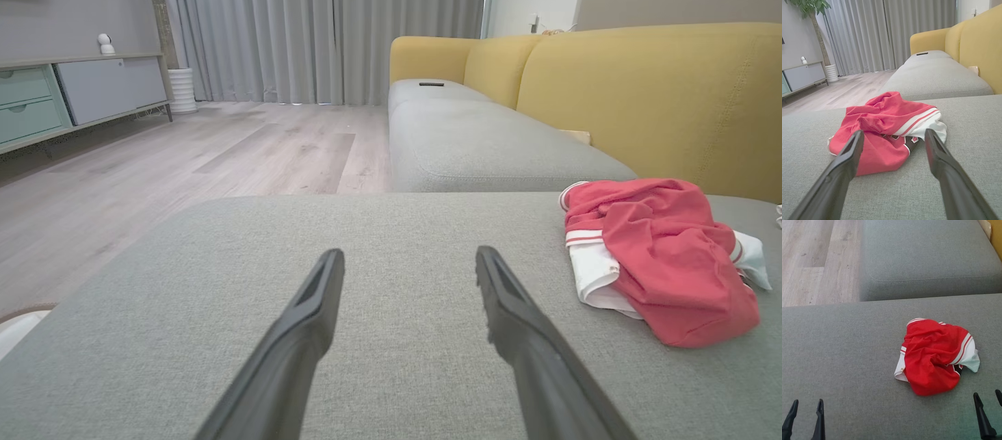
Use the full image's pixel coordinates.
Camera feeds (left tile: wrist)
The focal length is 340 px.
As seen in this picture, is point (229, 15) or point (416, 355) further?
point (229, 15)

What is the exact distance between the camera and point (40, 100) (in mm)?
1670

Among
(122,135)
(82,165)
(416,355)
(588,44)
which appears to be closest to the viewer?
(416,355)

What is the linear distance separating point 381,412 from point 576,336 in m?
0.162

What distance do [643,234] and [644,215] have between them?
0.104 feet

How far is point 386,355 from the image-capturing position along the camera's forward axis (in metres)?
0.241

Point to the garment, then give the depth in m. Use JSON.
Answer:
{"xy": [661, 258], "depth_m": 0.266}

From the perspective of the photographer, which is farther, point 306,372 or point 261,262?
point 261,262

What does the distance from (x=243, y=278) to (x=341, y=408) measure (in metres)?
0.167

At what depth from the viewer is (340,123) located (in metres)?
2.886

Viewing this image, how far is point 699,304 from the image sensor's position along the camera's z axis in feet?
0.725

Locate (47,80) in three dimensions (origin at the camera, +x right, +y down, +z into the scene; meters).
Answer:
(-1.749, -0.707, 1.692)

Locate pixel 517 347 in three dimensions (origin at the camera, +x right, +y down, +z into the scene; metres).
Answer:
(0.029, 0.029, 0.075)

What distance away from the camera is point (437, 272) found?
321mm

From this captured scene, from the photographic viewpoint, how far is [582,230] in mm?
323

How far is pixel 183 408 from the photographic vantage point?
0.685 ft

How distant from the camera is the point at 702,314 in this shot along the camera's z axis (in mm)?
227

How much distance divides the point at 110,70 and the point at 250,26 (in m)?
1.764
